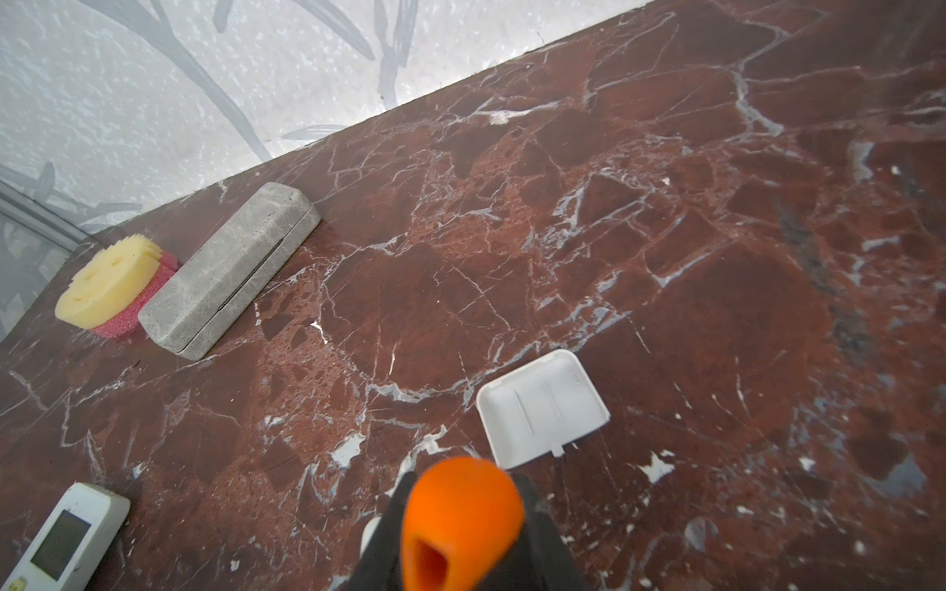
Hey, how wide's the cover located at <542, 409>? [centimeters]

5.5

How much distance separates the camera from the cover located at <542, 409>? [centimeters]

16.0

